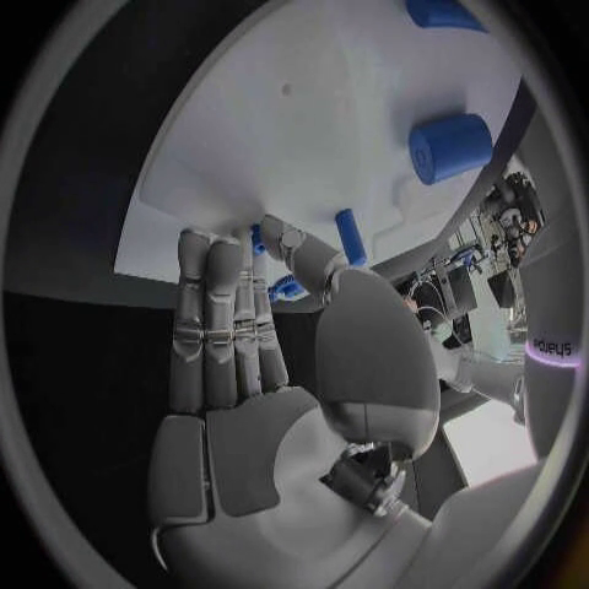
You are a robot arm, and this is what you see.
Input: Distance of the task board at (307, 147) from the lens (centimeters)? Tell me briefly.
Output: Looks like 8 centimeters.
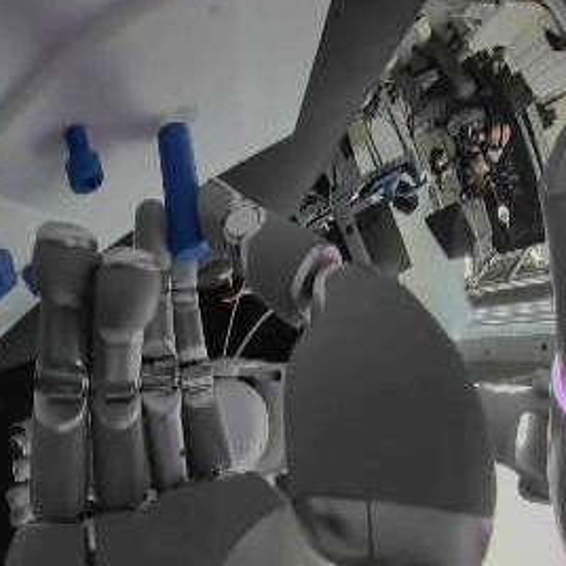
Input: Distance of pixel (112, 43) from the lens (centimeters)? Tell me briefly.
Output: Looks like 7 centimeters.
